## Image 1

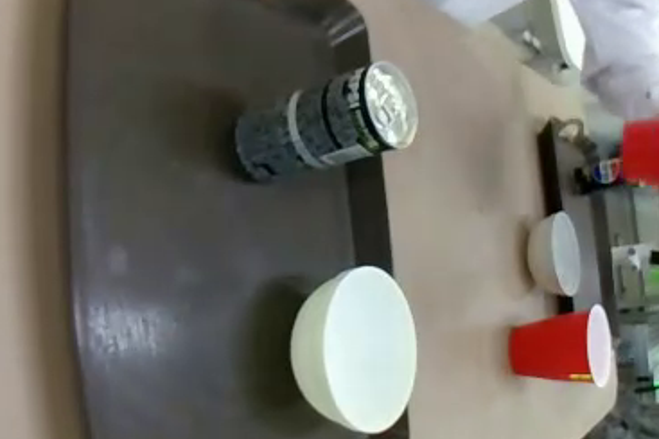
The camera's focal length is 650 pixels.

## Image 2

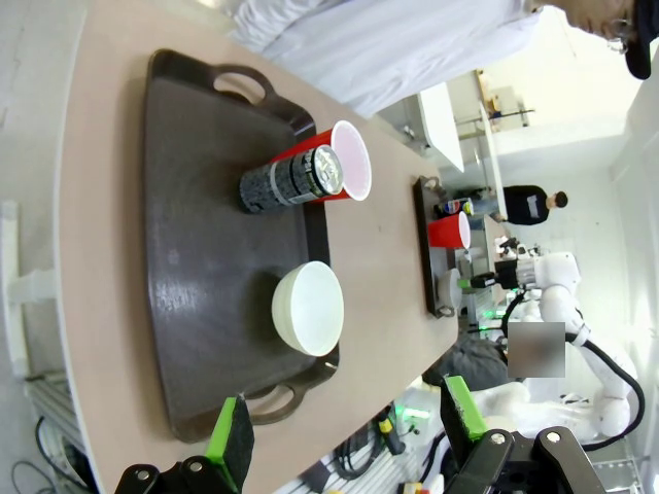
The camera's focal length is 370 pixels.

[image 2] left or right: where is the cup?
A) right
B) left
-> A
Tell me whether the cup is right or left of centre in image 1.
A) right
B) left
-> A
